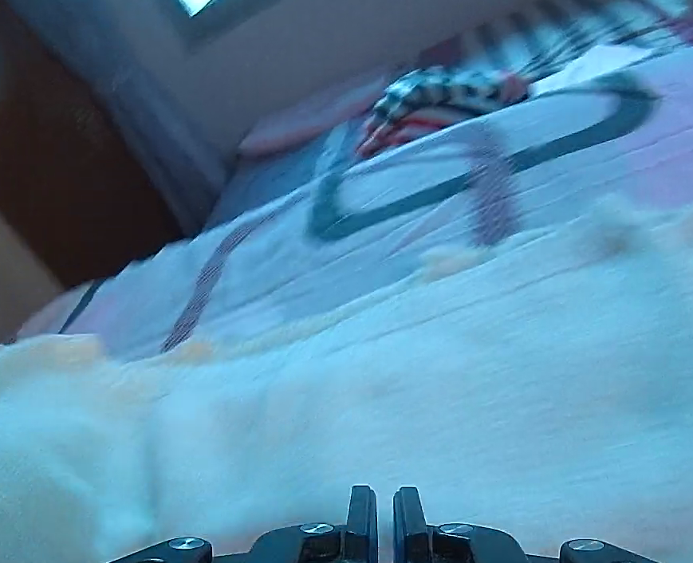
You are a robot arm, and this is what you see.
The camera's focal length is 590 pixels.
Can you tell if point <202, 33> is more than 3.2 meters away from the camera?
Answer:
no
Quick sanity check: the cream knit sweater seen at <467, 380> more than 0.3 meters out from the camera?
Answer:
no
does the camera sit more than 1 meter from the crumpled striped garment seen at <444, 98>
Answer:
no
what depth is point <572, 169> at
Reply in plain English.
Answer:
Around 0.31 meters.
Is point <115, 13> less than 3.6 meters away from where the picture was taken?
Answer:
yes
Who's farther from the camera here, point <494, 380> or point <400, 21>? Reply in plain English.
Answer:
That's point <400, 21>.
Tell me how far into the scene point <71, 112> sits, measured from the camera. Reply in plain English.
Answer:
The depth is 2.05 meters.
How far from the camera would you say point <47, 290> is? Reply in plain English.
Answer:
It's roughly 2.61 meters from the lens.
